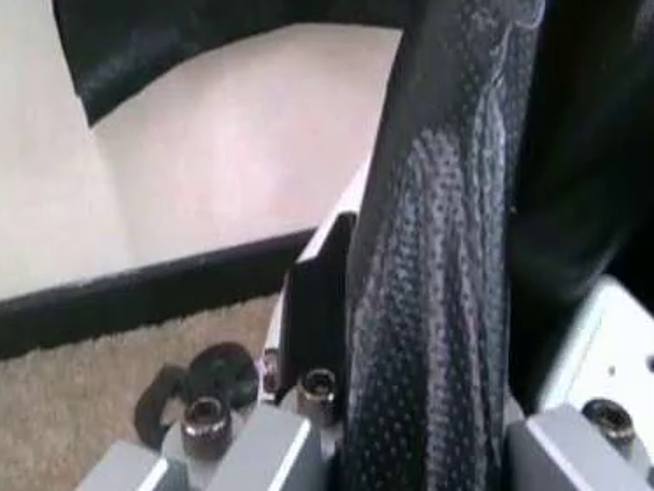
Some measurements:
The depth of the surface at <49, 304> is 0.484 meters.
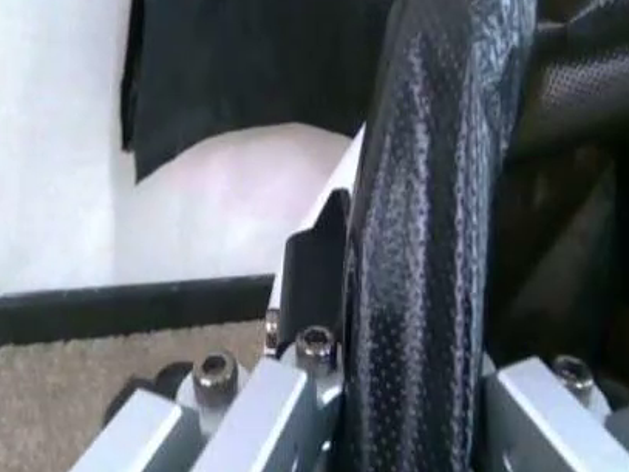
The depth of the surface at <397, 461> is 0.083 meters.
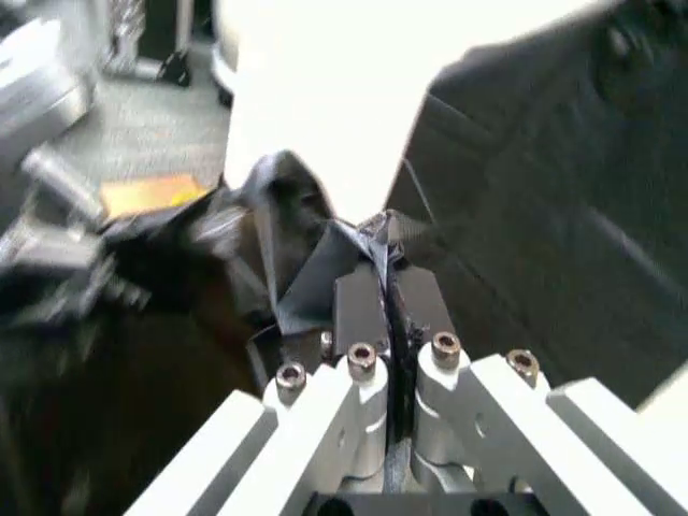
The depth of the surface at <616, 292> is 0.311 meters.
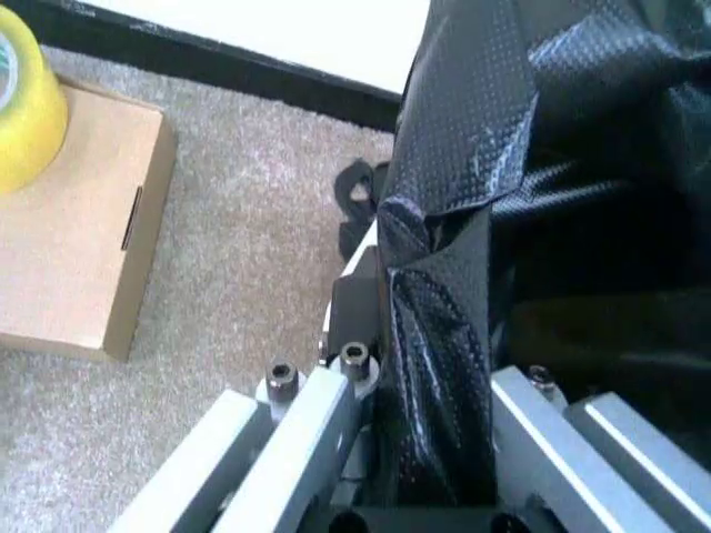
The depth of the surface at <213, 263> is 0.389 meters.
